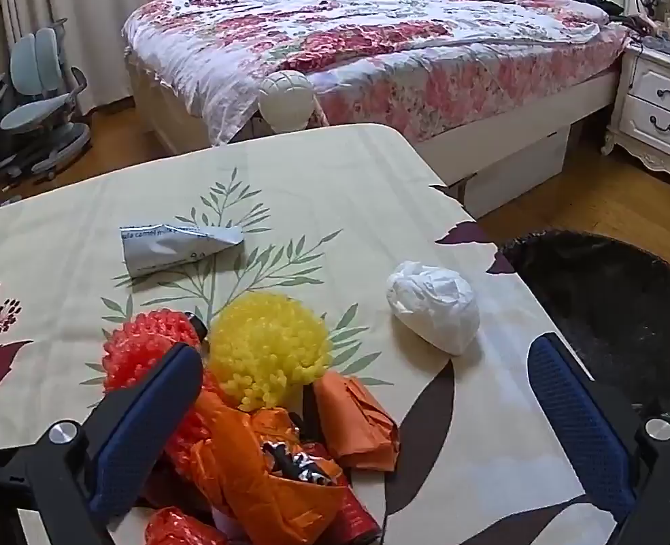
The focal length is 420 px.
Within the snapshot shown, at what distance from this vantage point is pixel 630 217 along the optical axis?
126.7 centimetres

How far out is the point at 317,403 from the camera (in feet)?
0.664

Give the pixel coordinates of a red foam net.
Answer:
(147,348)

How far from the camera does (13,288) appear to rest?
0.287 metres

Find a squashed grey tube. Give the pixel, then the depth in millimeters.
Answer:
(181, 246), 281 millimeters

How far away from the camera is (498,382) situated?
0.213m

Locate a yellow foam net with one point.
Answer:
(269, 348)

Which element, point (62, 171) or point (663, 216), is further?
point (62, 171)

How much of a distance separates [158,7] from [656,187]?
241.3 cm

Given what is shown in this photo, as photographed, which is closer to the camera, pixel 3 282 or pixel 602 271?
pixel 3 282

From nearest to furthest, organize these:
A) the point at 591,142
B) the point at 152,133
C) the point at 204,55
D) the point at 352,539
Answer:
the point at 352,539 → the point at 204,55 → the point at 591,142 → the point at 152,133

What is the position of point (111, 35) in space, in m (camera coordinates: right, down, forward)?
(-1.513, -1.506, 2.139)

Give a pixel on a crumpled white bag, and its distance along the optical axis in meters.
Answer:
[433, 307], 0.211 meters

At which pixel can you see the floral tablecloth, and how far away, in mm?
(18, 260), 316 mm

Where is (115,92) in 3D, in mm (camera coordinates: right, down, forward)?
(-1545, -1196, 2409)

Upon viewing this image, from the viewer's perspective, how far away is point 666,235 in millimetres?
1175

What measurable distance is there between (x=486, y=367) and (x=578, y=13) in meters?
1.672

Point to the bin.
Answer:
(616,307)

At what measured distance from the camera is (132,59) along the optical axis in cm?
160.3

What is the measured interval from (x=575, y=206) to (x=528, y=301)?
134.0 cm

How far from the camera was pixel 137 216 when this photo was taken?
0.349 metres

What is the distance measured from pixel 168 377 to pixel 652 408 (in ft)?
1.387

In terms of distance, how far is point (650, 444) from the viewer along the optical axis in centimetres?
5.7
